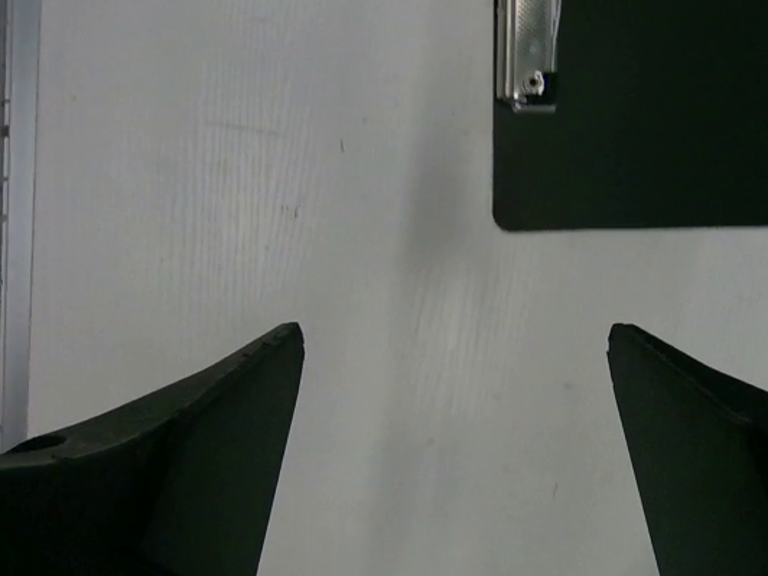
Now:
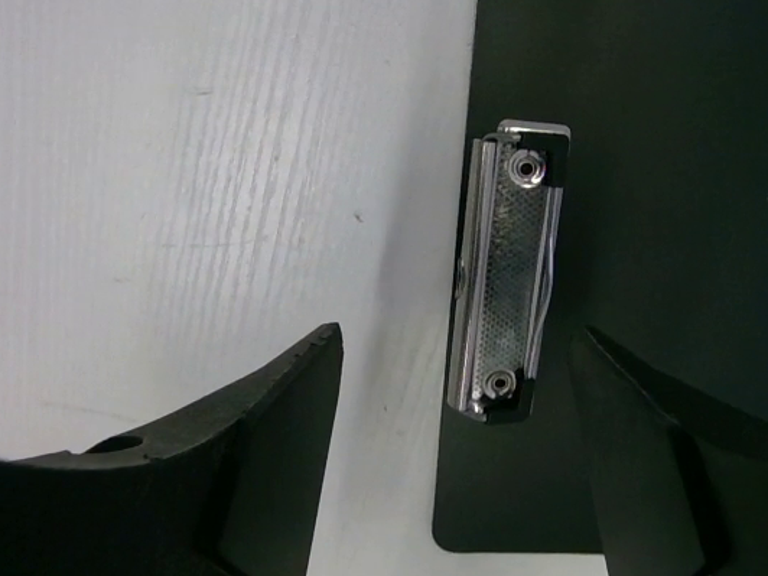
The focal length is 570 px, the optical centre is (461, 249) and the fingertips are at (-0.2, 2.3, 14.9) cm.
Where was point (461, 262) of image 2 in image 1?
out of view
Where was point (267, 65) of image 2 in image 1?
out of view
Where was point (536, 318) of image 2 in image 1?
[553, 27]
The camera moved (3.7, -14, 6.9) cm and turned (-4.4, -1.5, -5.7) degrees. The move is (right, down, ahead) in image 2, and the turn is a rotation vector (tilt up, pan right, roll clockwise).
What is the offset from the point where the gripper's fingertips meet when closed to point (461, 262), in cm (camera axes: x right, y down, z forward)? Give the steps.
Match in image 1: out of view, so can't triangulate
Depth by eye ≈ 17.9 cm
Right of the camera = (x - centre x) × depth / focal length = (461 - 461) × 17.9 / 570 = 0.0 cm
Down from the camera = (y - centre y) × depth / focal length = (262 - 249) × 17.9 / 570 = 0.4 cm
From the fingertips = (right, down, depth) - fingertips = (0.0, 0.4, 17.9) - (-0.2, 2.3, 14.9) = (0.2, -1.9, 3.0) cm
Between the fingers? no
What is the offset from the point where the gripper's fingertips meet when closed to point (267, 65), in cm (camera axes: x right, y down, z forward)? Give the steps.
Match in image 1: out of view, so can't triangulate
Depth by eye ≈ 15.9 cm
Right of the camera = (x - centre x) × depth / focal length = (267 - 461) × 15.9 / 570 = -5.4 cm
Down from the camera = (y - centre y) × depth / focal length = (65 - 249) × 15.9 / 570 = -5.1 cm
From the fingertips = (right, down, depth) - fingertips = (-5.4, -5.1, 15.9) - (-0.2, 2.3, 14.9) = (-5.2, -7.4, 1.0) cm
Between the fingers? no
